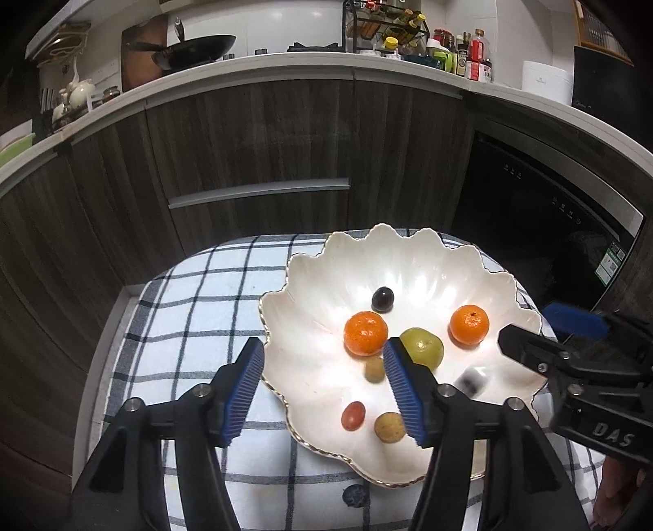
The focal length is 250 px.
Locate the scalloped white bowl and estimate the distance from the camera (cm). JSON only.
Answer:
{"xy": [408, 253], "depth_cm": 30.2}

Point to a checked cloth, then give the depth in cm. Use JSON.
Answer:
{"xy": [196, 294], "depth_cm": 30.1}

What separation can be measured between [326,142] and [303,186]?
15.0cm

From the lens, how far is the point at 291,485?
153 mm

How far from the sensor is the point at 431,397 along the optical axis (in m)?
0.070

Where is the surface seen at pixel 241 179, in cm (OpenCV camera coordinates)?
(-24.0, -28.6, 66.9)

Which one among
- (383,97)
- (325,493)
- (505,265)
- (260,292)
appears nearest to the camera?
(325,493)

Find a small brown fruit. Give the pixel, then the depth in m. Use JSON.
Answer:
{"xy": [390, 427], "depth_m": 0.168}

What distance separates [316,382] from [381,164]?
2.222ft

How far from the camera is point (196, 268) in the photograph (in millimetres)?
339

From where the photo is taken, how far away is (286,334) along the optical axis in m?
0.225

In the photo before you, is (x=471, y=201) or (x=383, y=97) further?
(x=471, y=201)

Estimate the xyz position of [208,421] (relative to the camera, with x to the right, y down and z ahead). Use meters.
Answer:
(-0.035, 0.043, 0.061)

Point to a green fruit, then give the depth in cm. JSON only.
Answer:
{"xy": [425, 347], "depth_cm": 19.8}

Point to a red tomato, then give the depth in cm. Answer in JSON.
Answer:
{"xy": [353, 416], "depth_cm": 18.0}

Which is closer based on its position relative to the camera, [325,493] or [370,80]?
[325,493]

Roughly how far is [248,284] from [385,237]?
0.185 metres

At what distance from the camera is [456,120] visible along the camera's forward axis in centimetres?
60.0

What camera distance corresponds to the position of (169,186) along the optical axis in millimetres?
627

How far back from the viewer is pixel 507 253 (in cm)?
57.8

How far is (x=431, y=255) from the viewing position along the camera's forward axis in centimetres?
29.6
